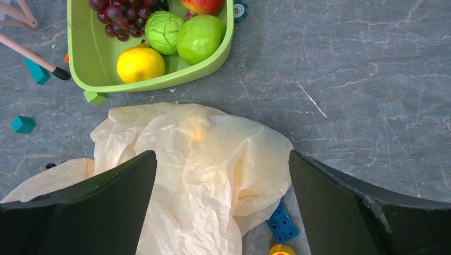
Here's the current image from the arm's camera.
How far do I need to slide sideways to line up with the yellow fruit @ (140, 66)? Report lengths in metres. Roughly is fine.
Just about 0.13 metres to the left.
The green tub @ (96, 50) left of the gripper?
yep
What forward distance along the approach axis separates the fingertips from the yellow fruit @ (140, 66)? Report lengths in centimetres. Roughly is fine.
Approx. 22 centimetres.
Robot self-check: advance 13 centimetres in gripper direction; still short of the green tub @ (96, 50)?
yep
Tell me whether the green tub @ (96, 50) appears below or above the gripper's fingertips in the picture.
In the picture, the green tub @ (96, 50) is above the gripper's fingertips.
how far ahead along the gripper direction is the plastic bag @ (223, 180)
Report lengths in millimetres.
26 millimetres in the pointing direction.
